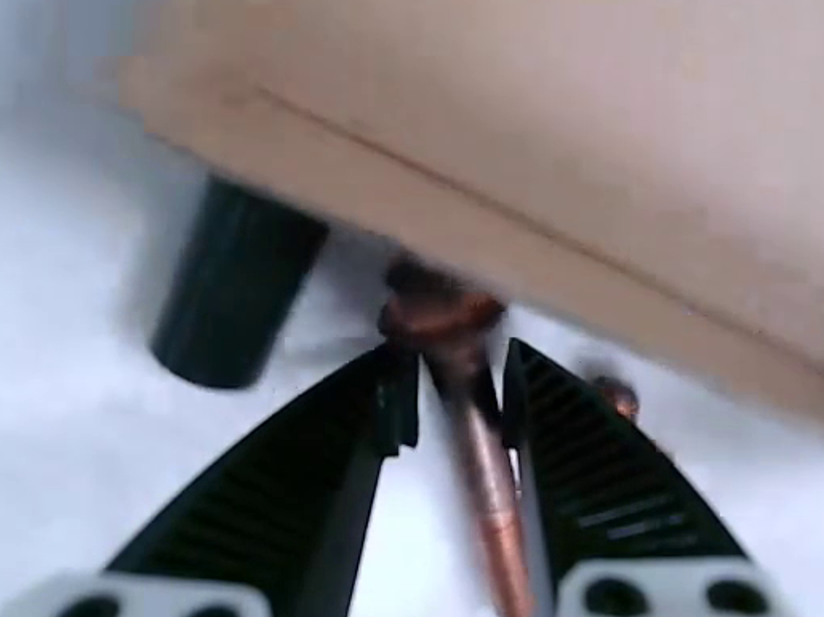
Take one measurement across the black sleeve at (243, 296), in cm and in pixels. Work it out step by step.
Real size ≈ 1.7 cm
Endpoints: (174, 266), (287, 315)
Apparent size = √((287 - 174)² + (315 - 266)²) = 123 px
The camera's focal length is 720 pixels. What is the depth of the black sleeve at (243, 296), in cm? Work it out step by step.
Depth = focal length × real size / apparent size = 720 × 1.7 / 123 = 10.0 cm
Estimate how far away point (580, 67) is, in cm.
10.8
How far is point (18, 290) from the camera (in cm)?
10.7
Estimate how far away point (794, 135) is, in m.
0.115
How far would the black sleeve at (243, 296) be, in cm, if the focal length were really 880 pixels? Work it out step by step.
Depth = focal length × real size / apparent size = 880 × 1.7 / 123 = 12.2 cm
